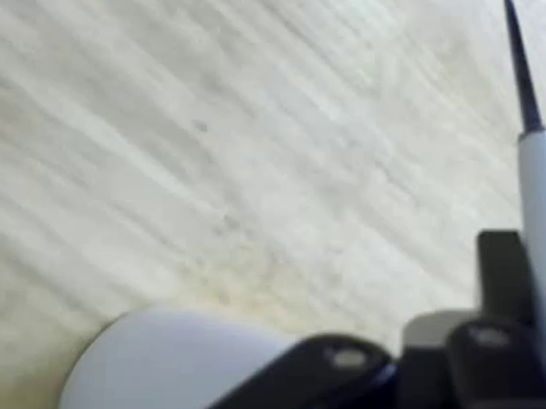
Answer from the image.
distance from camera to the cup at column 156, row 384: 28.7 centimeters.
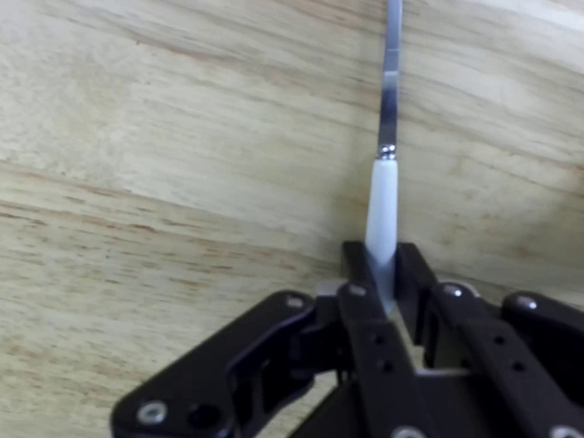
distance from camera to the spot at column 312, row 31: 15.0 centimeters.
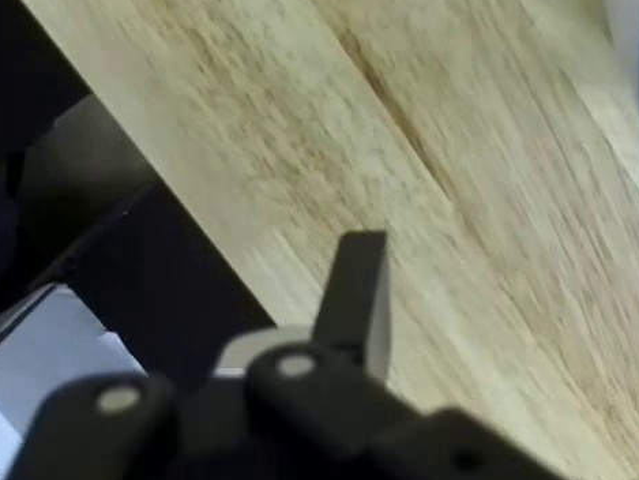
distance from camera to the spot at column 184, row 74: 30.5 centimeters.
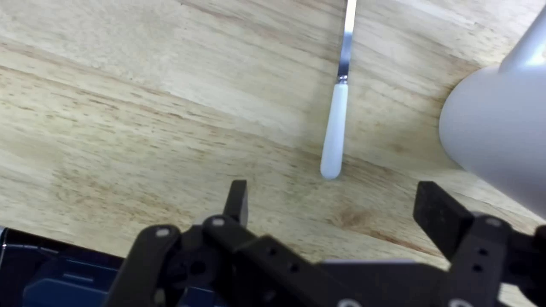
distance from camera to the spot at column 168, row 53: 18.4 centimeters.
